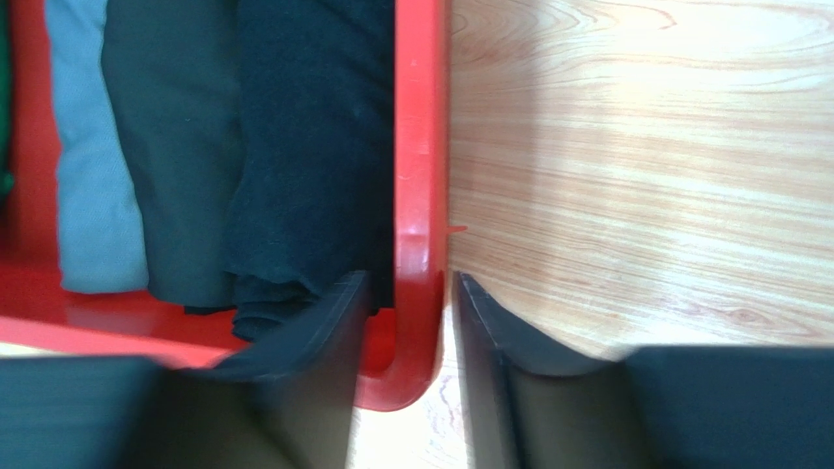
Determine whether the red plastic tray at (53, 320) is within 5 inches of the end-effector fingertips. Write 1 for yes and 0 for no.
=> 0
